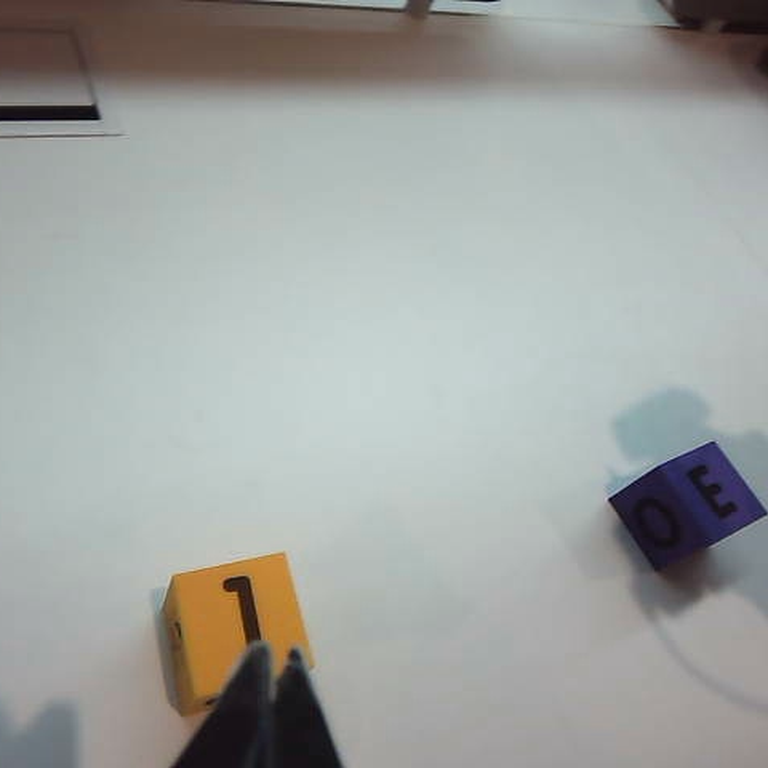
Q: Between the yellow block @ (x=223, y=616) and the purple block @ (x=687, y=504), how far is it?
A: Close to 10.6 inches.
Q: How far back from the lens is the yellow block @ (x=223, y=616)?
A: That's 12.1 inches.
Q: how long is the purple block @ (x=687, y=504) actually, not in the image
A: Approximately 2.8 inches.
